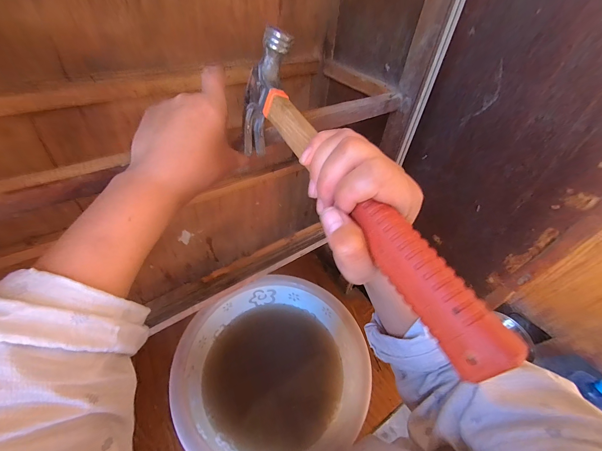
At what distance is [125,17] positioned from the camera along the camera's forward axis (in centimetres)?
33.7

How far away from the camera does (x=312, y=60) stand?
20.57 inches

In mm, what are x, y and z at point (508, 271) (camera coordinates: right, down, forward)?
(363, 80, 462)

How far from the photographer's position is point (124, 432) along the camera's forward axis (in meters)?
0.198

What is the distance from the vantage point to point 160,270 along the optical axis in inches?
25.23

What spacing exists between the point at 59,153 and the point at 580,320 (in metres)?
2.080

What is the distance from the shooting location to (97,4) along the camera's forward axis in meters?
0.316

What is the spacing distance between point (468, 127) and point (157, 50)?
0.481m

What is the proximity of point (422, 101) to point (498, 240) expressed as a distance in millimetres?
269

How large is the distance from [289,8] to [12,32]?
374 mm

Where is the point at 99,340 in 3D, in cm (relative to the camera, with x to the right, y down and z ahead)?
(-12.7, 7.3, 16.6)

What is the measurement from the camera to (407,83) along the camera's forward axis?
39.3 centimetres

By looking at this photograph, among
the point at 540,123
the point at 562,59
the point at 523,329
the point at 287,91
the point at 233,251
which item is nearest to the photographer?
the point at 562,59

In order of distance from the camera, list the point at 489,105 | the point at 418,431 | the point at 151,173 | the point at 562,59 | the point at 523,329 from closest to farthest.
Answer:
1. the point at 151,173
2. the point at 418,431
3. the point at 562,59
4. the point at 489,105
5. the point at 523,329

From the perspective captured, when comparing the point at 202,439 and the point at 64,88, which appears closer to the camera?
the point at 64,88

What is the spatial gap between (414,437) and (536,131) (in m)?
0.412

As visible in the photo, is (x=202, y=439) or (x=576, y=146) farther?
(x=202, y=439)

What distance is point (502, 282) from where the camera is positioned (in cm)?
47.7

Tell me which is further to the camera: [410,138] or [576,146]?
[410,138]

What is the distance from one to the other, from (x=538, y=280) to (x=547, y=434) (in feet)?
5.411

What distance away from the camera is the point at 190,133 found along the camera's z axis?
0.215 m

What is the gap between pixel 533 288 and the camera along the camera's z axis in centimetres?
144.3

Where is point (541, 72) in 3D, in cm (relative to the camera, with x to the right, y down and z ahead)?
(30.5, -19.4, 33.5)
